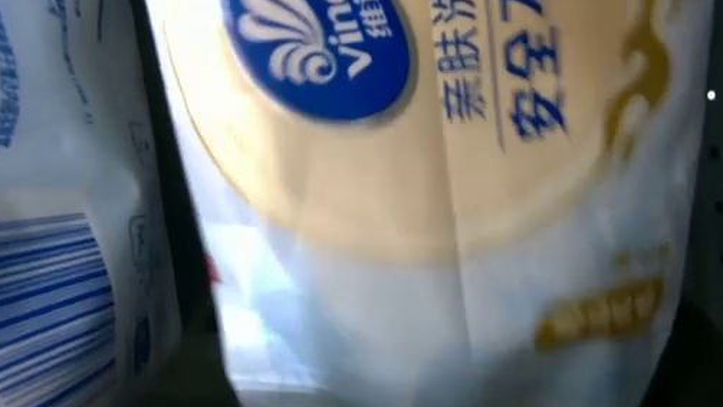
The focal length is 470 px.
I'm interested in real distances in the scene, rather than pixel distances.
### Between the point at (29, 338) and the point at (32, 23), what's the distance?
~4.6 centimetres

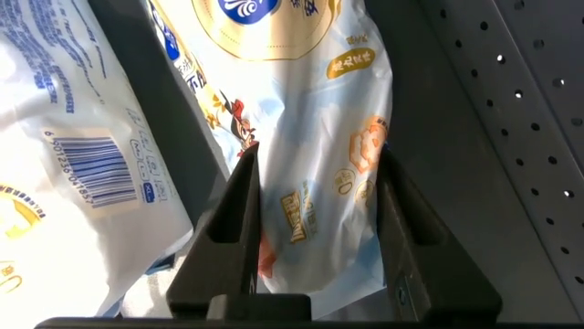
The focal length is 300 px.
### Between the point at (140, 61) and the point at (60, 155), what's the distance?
~11.4 centimetres

